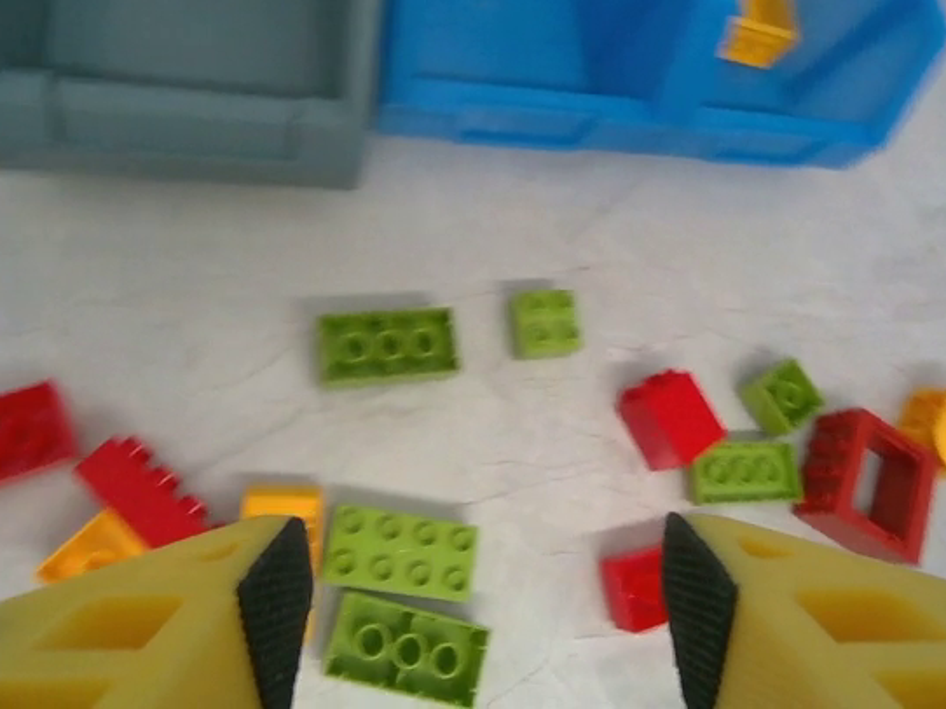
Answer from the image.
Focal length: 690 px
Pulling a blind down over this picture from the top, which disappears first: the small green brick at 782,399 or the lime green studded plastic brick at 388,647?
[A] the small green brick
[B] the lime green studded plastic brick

A

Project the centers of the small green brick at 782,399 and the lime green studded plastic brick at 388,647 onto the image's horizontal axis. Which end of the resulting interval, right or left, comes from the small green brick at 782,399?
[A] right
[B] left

A

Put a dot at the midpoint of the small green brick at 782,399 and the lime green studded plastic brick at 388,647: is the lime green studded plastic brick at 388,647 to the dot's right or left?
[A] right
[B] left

B

